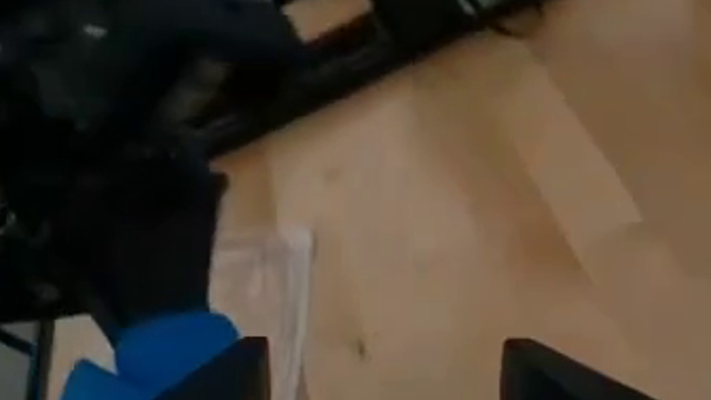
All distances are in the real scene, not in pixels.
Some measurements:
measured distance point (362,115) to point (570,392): 47.3 cm.
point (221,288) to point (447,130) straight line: 19.8 cm.
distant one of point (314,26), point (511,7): Point (314,26).
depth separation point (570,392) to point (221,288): 40.4 cm.
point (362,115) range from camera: 54.6 cm.
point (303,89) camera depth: 57.0 cm.
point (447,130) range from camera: 49.7 cm.
